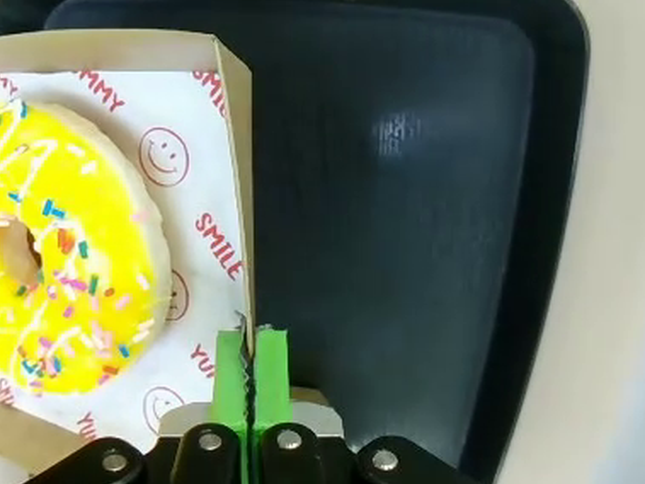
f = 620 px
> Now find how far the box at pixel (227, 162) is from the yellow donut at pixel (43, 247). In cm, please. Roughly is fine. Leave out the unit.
6
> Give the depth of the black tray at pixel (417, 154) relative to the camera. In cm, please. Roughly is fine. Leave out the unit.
30
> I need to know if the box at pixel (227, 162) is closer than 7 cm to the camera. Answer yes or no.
No
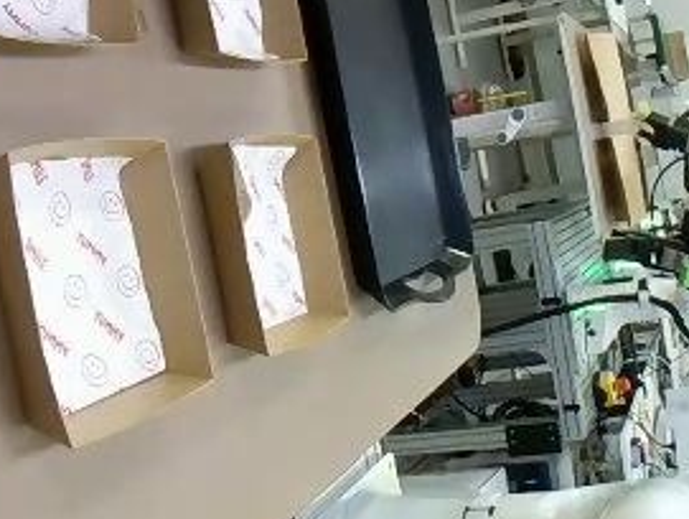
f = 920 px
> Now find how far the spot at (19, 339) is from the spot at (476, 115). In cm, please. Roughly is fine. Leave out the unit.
228
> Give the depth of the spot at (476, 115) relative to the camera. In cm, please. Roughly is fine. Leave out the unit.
260
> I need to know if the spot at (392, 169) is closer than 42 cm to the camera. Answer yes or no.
No
